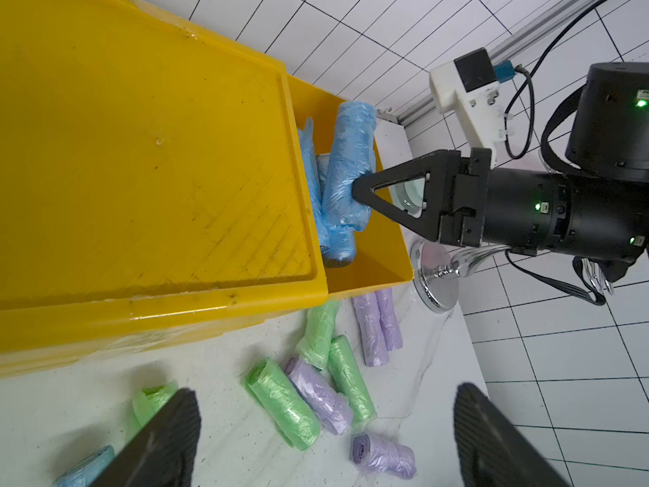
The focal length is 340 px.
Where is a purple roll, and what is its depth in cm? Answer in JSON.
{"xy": [330, 405], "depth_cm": 42.9}
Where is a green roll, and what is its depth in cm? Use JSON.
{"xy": [269, 384], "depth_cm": 38.6}
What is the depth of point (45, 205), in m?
0.15
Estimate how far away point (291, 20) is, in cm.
55.7
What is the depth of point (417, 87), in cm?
83.4
